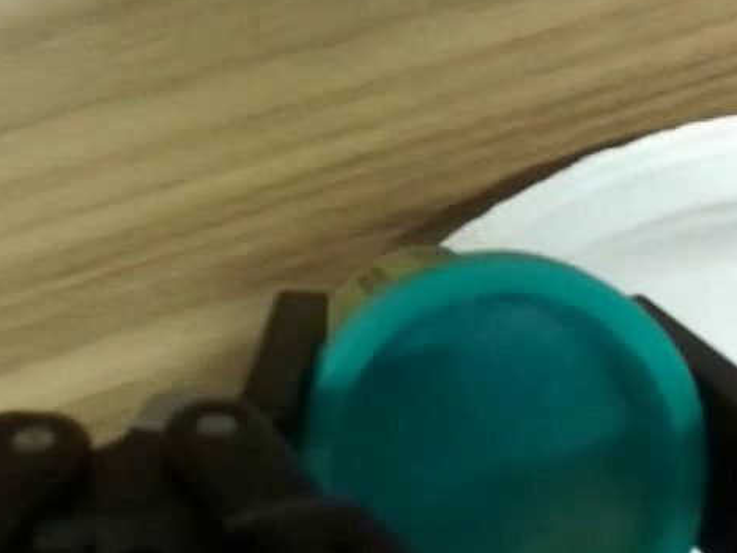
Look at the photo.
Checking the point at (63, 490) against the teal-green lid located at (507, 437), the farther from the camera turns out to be the teal-green lid located at (507, 437).
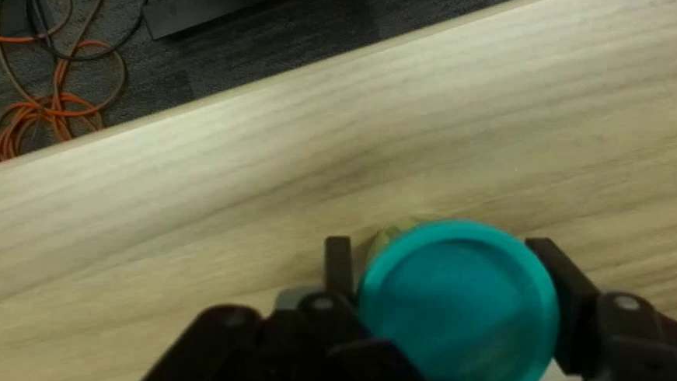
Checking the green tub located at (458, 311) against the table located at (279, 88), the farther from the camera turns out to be the table.
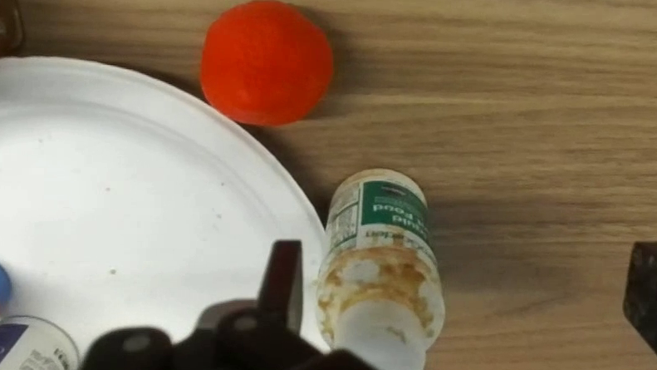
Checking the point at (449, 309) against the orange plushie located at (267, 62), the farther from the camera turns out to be the point at (449, 309).
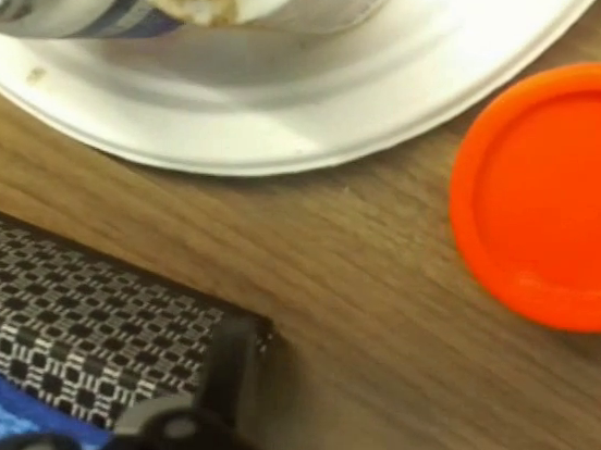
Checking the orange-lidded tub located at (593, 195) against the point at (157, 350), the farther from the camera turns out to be the point at (157, 350).
